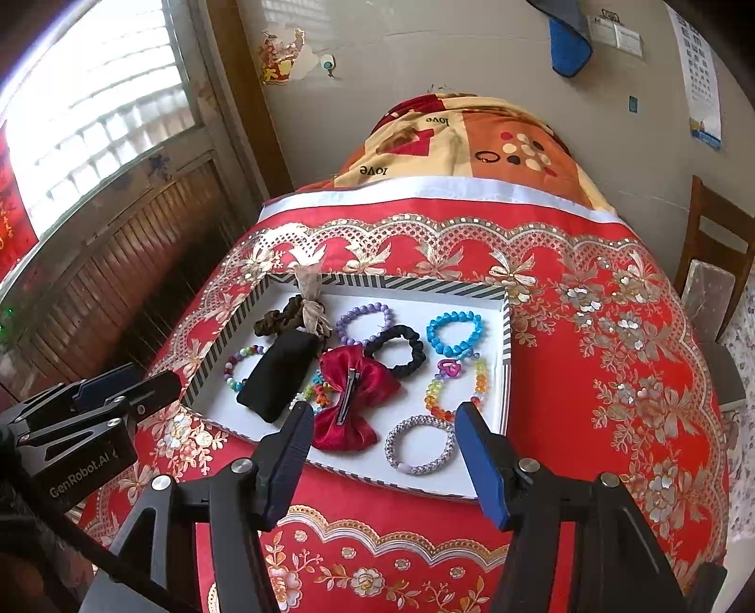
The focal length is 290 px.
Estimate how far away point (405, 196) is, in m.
0.45
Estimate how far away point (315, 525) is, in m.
0.21
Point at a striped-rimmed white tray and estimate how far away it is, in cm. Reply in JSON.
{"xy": [415, 301], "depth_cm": 35.7}
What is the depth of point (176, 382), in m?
0.14
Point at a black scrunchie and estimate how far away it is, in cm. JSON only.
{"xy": [399, 371], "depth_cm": 28.7}
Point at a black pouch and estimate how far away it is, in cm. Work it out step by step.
Pixel: (279, 373)
Opposite edges: (260, 358), (301, 385)
Span in the image = sqrt((301 - 260)^2 + (385 - 358)^2) = 49 px
Physical span ≈ 5.1 cm
Distance = focal length * physical span / span in the image = 290 * 5.1 / 49 = 30.2 cm
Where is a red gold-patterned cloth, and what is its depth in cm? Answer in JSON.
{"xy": [612, 388], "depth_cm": 23.5}
